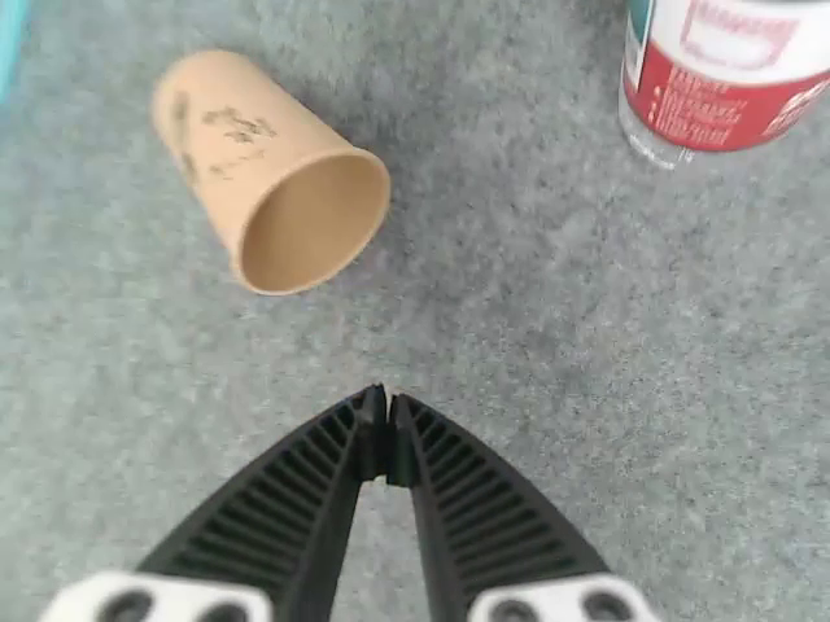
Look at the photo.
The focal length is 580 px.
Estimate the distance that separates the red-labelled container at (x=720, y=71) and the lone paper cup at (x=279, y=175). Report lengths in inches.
5.4
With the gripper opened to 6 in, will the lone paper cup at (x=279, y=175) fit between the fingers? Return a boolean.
True
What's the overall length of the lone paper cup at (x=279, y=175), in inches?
4.4
